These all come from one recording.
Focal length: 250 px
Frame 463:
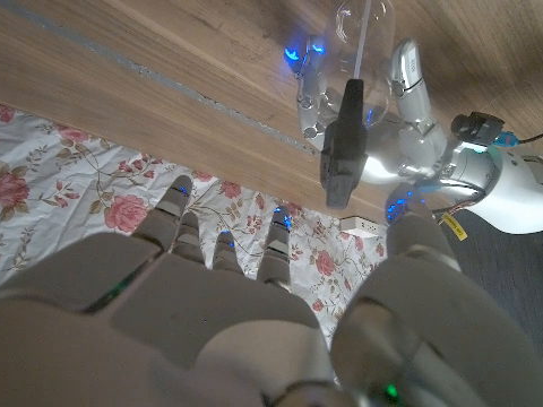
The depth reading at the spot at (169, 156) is 59.5 cm.
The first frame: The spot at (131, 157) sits 57.6 cm from the camera.
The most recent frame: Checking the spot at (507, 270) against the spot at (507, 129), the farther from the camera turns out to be the spot at (507, 270).
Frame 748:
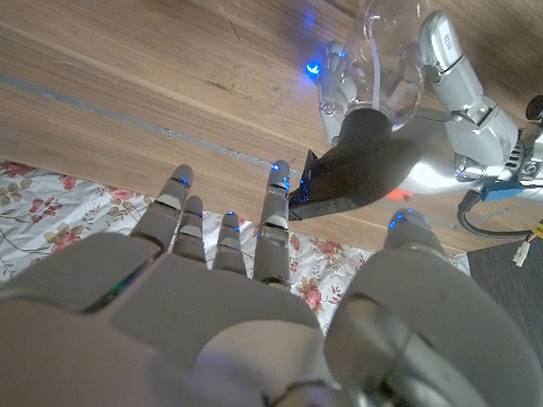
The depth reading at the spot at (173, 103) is 35.6 cm.
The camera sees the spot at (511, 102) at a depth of 32.6 cm.
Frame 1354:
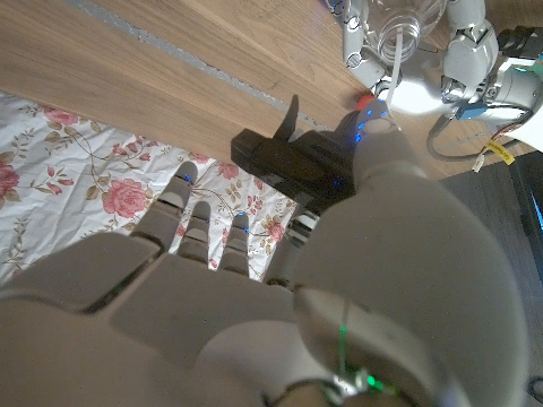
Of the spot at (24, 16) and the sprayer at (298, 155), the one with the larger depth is the spot at (24, 16).
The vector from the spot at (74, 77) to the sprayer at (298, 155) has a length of 46.2 cm.
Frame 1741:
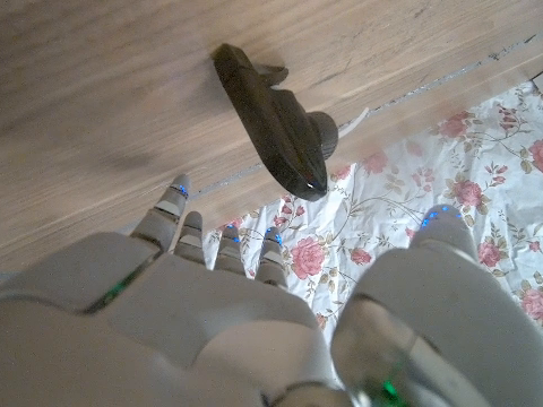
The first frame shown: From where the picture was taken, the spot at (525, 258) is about 152.9 cm away.
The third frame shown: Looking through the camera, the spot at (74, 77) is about 40.8 cm away.
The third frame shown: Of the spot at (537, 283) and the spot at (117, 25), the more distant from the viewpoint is the spot at (537, 283).
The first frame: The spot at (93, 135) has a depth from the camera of 53.1 cm.
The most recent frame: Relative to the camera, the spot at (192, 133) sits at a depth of 19.6 cm.
